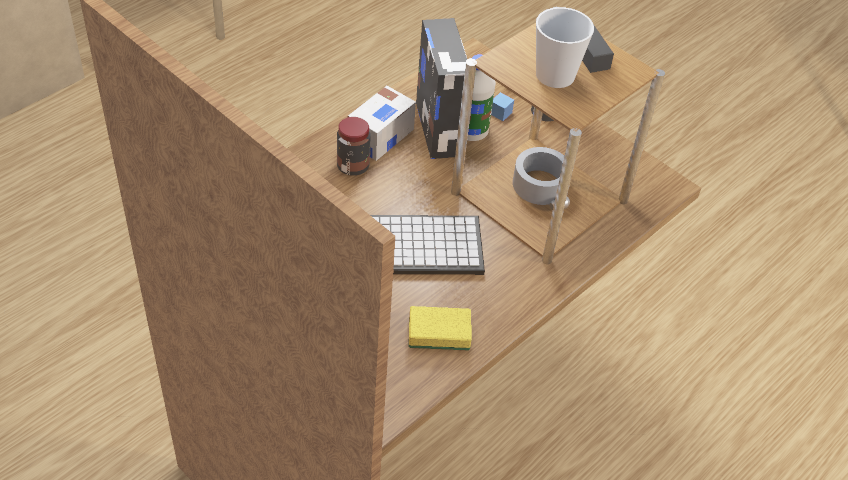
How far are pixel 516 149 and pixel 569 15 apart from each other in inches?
15.96

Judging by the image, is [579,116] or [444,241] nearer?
[579,116]

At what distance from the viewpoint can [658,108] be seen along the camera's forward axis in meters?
3.415

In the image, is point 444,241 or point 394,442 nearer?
point 394,442

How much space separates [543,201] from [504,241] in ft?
0.384

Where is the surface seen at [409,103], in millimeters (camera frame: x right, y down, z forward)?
(-27, -258, 2058)

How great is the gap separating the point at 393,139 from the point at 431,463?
849 mm

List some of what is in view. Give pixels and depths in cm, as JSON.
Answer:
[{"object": "box", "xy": [440, 85], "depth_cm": 193.0}, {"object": "jar", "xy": [353, 146], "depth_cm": 196.0}]

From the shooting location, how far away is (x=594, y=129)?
215.0 cm

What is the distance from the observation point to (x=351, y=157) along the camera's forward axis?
198.1 cm

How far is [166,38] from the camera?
3494 millimetres

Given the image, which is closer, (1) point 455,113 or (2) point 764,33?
(1) point 455,113

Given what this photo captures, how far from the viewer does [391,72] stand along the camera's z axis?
3451 mm

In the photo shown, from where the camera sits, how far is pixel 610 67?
178.8 cm

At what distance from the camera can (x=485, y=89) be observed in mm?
2018

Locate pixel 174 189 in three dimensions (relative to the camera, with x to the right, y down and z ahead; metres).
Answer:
(-0.374, -0.076, 1.631)

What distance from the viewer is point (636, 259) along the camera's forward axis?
2988 millimetres

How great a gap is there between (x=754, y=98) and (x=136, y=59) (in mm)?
2469
